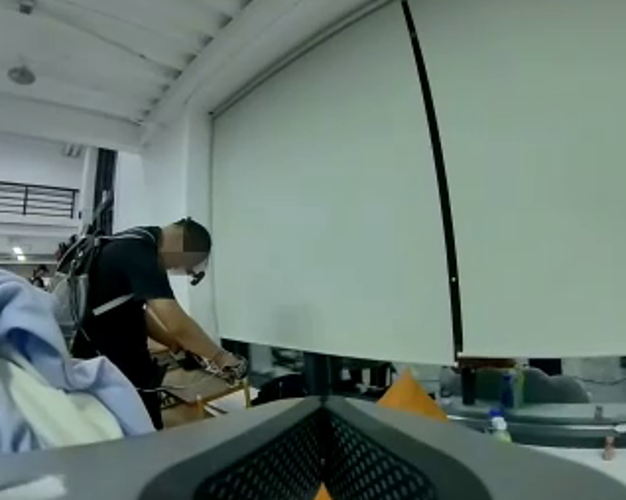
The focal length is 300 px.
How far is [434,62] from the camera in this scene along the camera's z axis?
118.9 cm

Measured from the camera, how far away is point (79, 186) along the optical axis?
7268mm

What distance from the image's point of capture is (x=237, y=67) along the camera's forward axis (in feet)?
6.52

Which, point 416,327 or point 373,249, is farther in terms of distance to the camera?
point 373,249

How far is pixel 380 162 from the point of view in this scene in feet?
4.44

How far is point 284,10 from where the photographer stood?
1.54 metres

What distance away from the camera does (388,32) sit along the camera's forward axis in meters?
1.34

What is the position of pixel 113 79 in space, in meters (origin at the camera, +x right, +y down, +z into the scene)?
(-1.790, -1.527, 2.210)

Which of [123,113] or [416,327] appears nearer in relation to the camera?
[416,327]

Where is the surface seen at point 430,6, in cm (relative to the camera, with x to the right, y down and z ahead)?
(56.5, -122.2, 119.3)

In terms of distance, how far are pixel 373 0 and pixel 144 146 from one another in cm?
281.5

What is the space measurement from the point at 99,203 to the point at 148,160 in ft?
15.88

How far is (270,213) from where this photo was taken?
6.141 ft

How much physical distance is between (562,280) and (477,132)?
654 mm

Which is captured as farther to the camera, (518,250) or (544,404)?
(544,404)

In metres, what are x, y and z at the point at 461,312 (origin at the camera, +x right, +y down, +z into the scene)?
(0.586, 0.243, 1.079)

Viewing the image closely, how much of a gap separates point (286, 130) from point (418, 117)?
873 millimetres

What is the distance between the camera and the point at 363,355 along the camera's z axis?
1.37 m

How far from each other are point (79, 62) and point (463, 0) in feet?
9.09

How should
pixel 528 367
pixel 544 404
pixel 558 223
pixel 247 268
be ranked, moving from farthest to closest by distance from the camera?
pixel 247 268, pixel 528 367, pixel 544 404, pixel 558 223

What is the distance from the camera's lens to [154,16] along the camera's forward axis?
169.4cm

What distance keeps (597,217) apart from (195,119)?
274.8cm

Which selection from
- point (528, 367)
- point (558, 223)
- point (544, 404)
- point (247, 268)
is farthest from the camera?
point (247, 268)
